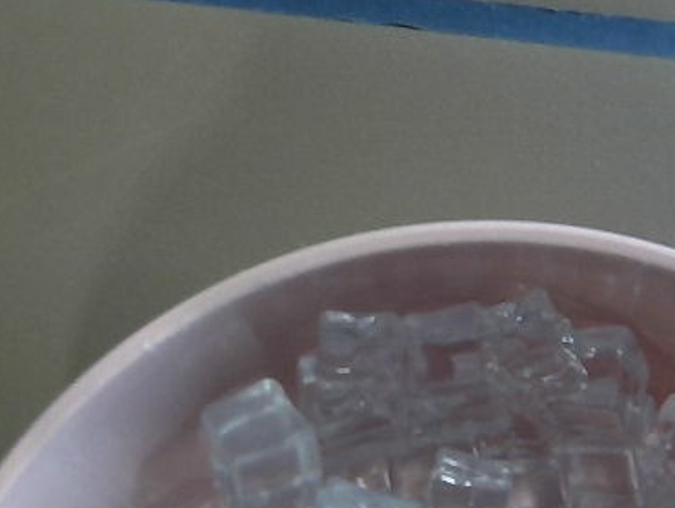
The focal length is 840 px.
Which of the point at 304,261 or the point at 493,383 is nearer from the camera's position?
the point at 304,261

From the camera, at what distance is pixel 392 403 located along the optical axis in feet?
0.63

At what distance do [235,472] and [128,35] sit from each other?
12.3 cm

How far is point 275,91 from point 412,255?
0.357ft

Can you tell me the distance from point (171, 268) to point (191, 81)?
5.2 centimetres

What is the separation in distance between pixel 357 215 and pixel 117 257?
6.8 cm

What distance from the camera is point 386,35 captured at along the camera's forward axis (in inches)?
9.14

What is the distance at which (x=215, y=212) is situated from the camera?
23.8 cm

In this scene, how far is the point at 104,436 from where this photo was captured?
6.37 inches

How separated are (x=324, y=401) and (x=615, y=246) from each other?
0.09 metres

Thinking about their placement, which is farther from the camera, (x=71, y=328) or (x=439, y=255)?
(x=71, y=328)

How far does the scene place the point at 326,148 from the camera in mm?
235

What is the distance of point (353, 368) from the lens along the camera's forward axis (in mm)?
190

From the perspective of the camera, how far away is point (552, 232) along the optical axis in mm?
133

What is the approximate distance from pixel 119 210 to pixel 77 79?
3.8 centimetres

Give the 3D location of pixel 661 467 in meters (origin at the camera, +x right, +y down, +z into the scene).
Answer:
(0.074, 0.049, 0.189)

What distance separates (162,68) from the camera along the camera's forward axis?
0.781ft

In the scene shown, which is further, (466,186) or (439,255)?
(466,186)

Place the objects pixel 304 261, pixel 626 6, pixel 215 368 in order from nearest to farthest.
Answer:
pixel 304 261 < pixel 215 368 < pixel 626 6

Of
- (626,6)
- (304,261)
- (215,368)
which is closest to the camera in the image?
(304,261)

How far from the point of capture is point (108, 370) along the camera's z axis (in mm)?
140

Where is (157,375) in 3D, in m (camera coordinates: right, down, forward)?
(-0.032, 0.022, 0.155)

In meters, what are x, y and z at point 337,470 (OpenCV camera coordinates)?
(0.000, 0.050, 0.197)
